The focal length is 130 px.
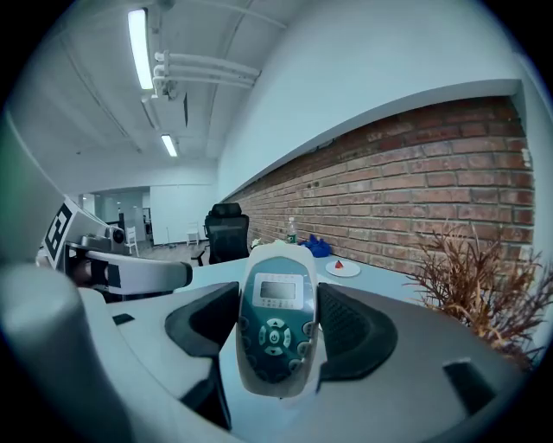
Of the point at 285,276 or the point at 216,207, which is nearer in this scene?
the point at 285,276

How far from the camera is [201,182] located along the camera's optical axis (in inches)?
163.01

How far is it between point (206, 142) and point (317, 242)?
13.574ft

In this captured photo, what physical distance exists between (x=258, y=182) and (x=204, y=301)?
1648 mm

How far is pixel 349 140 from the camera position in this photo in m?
0.575

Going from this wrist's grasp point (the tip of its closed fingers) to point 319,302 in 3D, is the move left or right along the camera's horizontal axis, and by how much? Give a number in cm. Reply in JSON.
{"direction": "right", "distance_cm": 3.6}

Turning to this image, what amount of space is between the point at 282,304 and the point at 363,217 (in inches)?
25.45

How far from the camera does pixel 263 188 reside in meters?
1.498

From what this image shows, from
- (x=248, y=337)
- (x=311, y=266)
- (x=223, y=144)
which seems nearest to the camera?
(x=248, y=337)

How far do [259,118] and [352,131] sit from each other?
3.512 feet

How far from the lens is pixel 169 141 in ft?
7.750

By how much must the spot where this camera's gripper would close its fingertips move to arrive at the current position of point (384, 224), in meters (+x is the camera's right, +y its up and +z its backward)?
(0.475, 0.036, -0.378)

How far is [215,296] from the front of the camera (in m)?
0.063

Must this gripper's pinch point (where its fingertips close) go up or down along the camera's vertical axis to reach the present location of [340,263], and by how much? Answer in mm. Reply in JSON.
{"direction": "down", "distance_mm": 142}

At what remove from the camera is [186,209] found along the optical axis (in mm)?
3934

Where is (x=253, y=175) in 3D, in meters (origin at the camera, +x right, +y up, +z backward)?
(-0.271, 0.501, -1.382)

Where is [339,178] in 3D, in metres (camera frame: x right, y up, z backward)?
(0.338, 0.233, -0.669)

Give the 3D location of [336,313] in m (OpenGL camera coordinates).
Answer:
(0.033, -0.053, -0.062)

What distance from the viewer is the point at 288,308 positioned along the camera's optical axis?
7.4 centimetres

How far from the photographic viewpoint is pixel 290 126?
779 mm

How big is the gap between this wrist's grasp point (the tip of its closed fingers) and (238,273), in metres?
0.533

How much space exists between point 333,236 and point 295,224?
0.352 metres

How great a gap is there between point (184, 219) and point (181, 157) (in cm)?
223.5

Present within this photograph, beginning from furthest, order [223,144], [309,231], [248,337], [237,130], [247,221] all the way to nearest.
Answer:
[223,144] > [237,130] > [247,221] > [309,231] > [248,337]

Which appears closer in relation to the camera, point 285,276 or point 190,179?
point 285,276

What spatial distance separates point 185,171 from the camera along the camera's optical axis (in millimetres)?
3866

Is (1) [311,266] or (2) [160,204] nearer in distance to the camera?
(1) [311,266]
